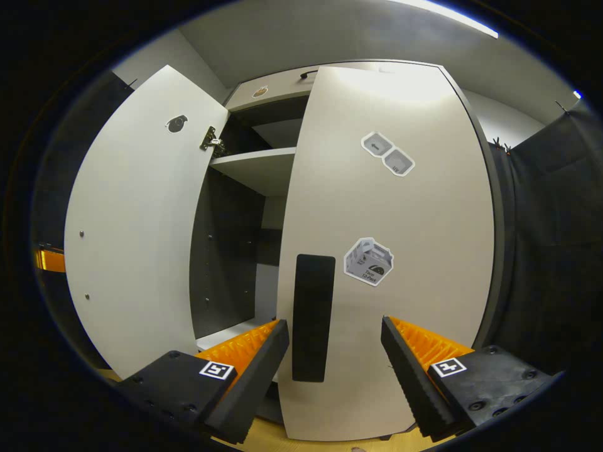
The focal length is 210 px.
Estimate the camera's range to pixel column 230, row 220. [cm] 49.5cm
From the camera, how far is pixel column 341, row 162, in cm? 21.0cm
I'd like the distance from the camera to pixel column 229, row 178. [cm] 47.6cm
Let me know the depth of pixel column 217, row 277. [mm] 441mm
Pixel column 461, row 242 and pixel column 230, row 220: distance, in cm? 48.6cm
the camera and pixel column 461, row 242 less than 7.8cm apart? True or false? false
